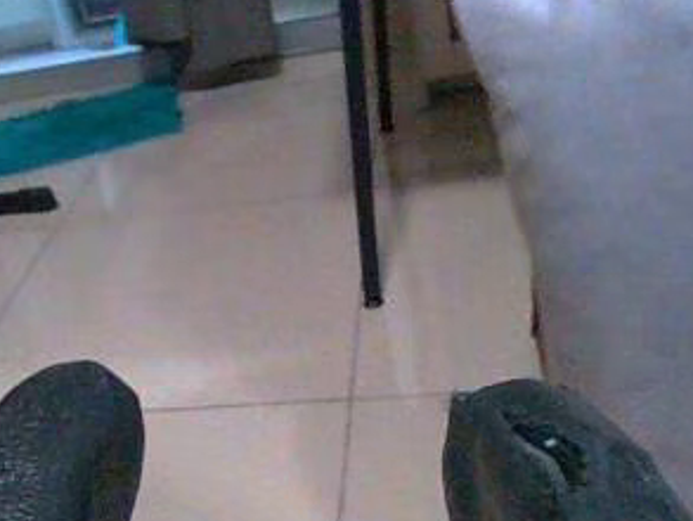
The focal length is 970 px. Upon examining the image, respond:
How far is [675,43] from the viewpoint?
1.023 feet

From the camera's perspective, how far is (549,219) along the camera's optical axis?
341mm

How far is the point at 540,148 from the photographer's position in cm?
34.1

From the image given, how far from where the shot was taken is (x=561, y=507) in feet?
0.25

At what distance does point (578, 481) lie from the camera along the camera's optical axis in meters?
0.08

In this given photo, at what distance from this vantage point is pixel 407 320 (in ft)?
3.99

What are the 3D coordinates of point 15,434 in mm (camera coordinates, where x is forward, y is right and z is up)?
(75, -27, -14)

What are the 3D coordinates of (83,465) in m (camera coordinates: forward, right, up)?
(0.074, -0.021, -0.016)

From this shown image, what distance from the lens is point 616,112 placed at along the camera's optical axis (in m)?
0.32

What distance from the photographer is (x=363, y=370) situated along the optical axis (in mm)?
1140

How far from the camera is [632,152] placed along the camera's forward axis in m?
0.32

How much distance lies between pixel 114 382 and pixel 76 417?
0.033 feet

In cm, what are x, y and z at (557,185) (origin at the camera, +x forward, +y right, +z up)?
(33.7, 6.9, 2.4)
